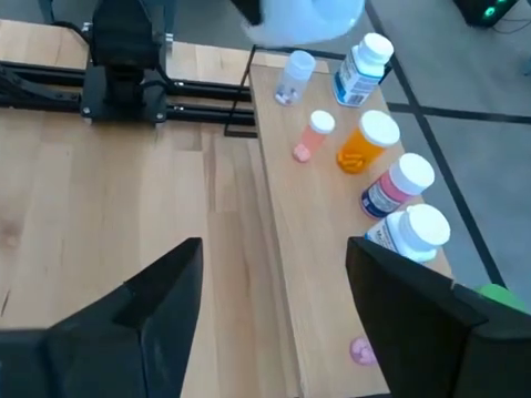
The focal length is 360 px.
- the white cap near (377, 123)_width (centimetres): 4
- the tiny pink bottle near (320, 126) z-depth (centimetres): 37
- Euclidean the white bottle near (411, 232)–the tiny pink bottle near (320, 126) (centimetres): 14
